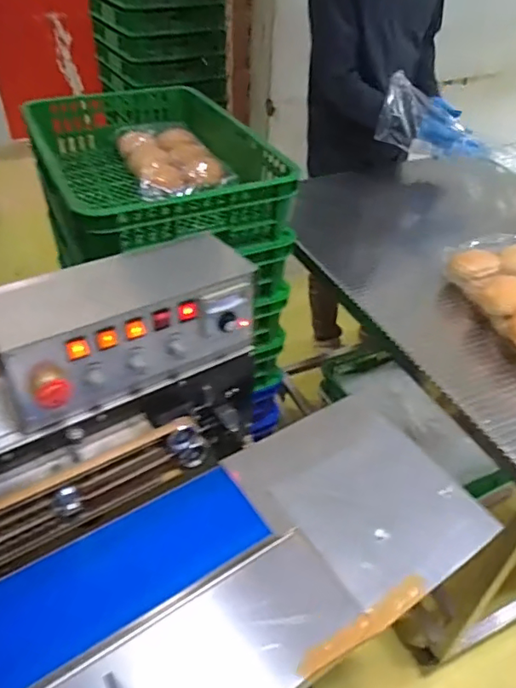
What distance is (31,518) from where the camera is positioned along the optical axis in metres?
0.682

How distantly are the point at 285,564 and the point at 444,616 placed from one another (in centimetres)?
82.4

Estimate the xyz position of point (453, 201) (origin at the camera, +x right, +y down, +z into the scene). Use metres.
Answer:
(0.592, -0.432, 1.623)

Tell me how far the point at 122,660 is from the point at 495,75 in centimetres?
251.5

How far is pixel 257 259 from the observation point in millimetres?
1048

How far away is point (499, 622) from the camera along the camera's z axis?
1.304 m

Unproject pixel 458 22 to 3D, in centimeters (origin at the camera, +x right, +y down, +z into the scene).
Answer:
(80.3, -128.8, 214.6)

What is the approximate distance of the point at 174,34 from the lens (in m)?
2.001

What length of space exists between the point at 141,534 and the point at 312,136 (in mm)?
1252

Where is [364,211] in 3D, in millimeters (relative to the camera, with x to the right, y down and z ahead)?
(340, -421, 1704)

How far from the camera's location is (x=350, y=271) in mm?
1831

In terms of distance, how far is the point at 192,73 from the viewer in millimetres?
2114

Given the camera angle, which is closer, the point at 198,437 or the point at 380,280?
the point at 198,437

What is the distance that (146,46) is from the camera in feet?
6.534

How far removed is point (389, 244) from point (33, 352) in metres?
1.337

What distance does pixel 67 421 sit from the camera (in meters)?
0.697

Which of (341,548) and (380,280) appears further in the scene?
(380,280)

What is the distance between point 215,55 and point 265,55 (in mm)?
273

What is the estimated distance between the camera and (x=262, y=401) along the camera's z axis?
132.8 cm

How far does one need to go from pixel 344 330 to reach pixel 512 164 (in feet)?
2.819

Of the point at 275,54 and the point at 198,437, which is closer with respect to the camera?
the point at 198,437

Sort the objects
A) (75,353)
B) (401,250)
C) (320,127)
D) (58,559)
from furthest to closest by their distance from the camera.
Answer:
1. (401,250)
2. (320,127)
3. (58,559)
4. (75,353)

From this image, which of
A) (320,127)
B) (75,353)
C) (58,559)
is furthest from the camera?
(320,127)
